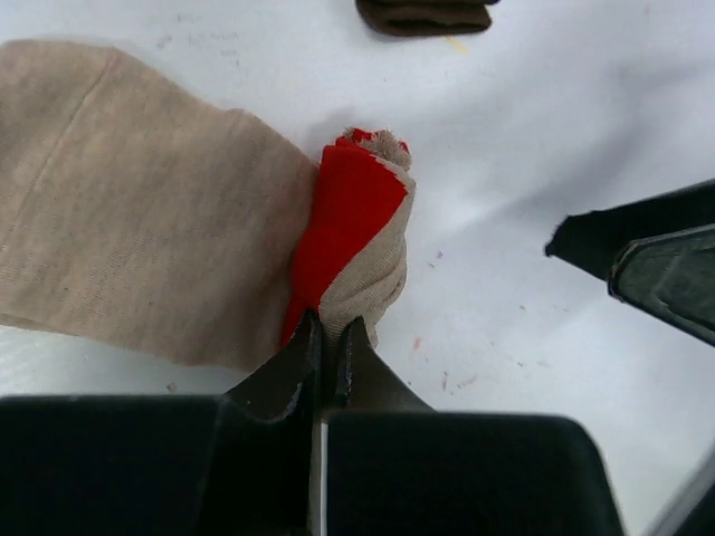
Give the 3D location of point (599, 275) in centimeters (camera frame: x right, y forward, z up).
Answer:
(8.6, 15.4, -0.2)

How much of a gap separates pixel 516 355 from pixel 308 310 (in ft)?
0.48

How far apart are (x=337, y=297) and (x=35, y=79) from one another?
0.10m

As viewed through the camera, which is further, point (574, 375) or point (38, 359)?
point (574, 375)

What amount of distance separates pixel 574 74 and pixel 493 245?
0.11 meters

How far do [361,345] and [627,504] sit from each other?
12.92 inches

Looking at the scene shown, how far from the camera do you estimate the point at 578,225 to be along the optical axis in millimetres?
153

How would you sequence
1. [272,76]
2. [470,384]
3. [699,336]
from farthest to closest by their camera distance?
[470,384] → [272,76] → [699,336]

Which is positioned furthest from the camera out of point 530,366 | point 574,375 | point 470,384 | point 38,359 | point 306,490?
point 574,375

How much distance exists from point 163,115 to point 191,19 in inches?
1.33

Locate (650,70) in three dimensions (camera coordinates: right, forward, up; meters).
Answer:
(0.193, 0.283, 0.131)

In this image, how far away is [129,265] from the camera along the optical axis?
5.05 inches

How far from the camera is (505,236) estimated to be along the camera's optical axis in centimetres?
22.3

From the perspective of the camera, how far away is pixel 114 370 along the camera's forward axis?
0.14 m

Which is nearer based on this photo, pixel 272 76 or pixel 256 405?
pixel 256 405

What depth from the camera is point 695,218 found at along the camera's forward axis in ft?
0.47

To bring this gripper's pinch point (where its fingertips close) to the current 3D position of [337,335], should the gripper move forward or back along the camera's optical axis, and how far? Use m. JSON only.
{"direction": "back", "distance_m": 0.027}

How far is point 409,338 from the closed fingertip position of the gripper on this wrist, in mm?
57

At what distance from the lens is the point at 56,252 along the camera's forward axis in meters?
0.12

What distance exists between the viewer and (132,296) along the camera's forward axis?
0.424ft

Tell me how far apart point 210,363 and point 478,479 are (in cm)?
12.8

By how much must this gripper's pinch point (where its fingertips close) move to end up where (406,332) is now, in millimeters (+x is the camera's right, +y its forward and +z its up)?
(28, 46, -10)

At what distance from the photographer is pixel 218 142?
139 mm

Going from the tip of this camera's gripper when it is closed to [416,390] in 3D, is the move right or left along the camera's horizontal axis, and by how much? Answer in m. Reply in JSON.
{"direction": "right", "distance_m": 0.034}

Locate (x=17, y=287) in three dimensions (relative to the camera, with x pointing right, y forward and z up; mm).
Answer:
(-89, 114, -4)

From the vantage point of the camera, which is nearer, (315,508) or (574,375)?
(315,508)

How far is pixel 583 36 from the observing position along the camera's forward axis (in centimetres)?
24.2
